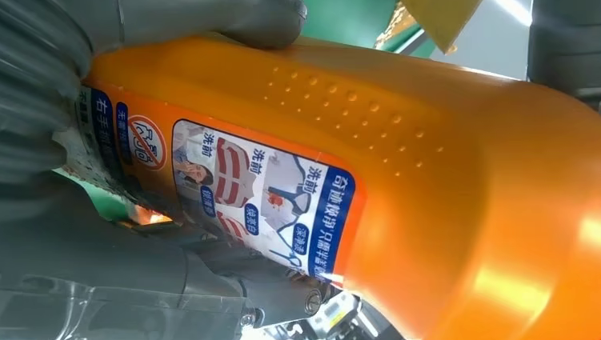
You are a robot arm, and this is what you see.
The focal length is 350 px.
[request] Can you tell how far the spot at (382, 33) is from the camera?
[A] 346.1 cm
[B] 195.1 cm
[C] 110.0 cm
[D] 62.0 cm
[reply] [D] 62.0 cm
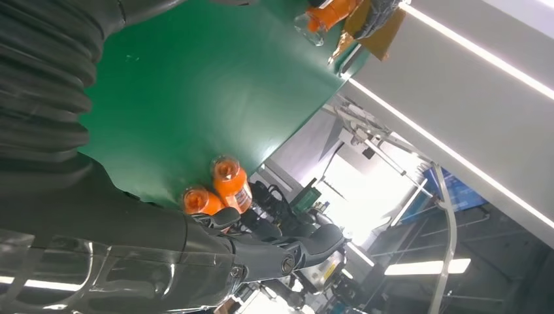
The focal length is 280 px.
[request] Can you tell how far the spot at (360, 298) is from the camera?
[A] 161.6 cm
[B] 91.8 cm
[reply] [A] 161.6 cm
